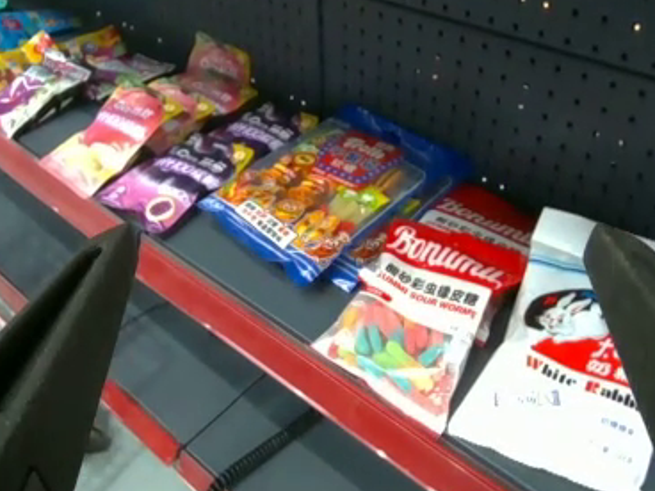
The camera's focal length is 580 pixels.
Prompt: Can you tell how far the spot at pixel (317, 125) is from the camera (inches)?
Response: 27.8

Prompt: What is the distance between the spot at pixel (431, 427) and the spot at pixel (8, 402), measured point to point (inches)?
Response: 15.2

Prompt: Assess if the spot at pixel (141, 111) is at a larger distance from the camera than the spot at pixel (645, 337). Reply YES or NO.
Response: YES

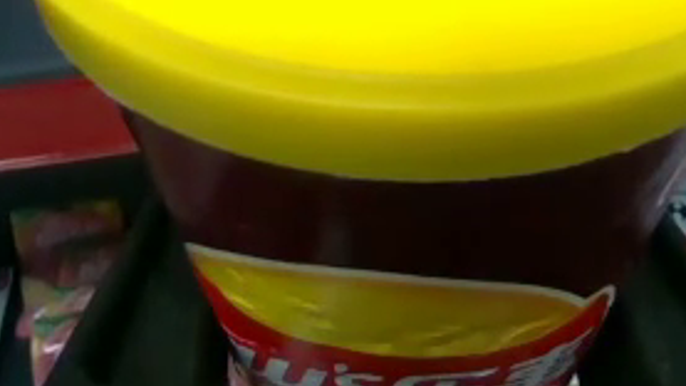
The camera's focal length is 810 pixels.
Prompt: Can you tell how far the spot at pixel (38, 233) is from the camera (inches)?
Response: 32.8

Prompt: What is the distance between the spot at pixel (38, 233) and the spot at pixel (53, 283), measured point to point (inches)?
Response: 2.7

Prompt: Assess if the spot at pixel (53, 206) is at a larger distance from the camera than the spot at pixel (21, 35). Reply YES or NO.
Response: YES

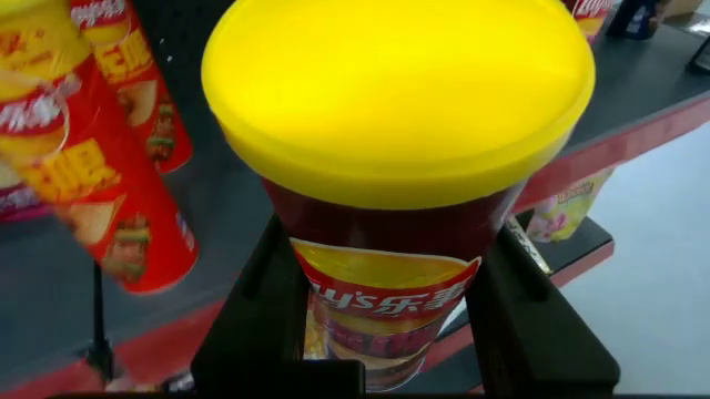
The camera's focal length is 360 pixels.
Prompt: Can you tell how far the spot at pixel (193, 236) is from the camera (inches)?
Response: 11.0

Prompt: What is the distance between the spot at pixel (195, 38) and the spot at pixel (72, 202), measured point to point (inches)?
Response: 12.0

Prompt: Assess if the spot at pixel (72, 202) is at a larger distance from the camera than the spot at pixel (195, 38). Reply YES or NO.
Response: NO

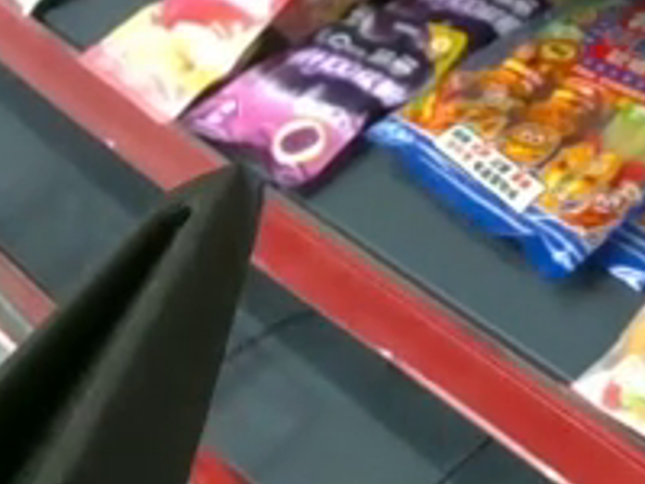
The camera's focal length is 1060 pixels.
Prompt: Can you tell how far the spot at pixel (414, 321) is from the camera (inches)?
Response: 21.6

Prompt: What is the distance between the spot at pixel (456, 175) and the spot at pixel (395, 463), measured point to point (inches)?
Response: 18.0

